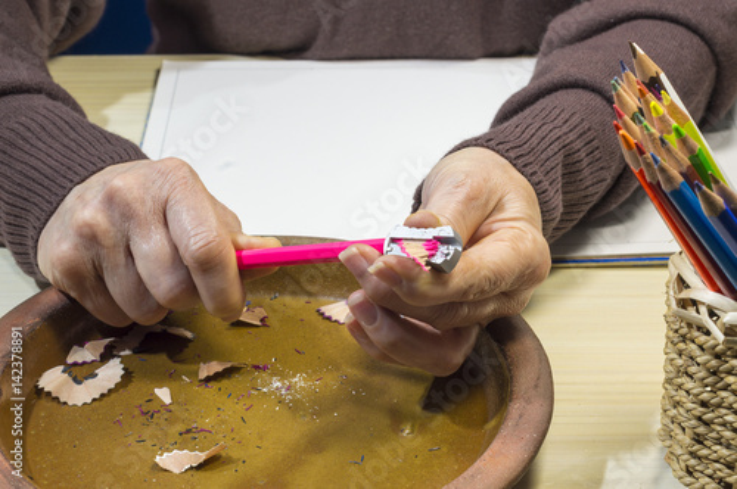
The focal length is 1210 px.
### Which of the pink pencil at x=398, y=243 and the surface at x=217, y=393 is at the front, depth-wise?
pink pencil at x=398, y=243

### Which of the colorful pencil sharpener at x=426, y=246 and the surface at x=248, y=323 is at the front, depth-wise?
colorful pencil sharpener at x=426, y=246

### Which of the surface at x=18, y=121 and the colored pencil at x=675, y=223 is at the front, depth-wise?
colored pencil at x=675, y=223

### Give me the depth of the surface at x=434, y=289. (Unit: cm) Digits only.
45

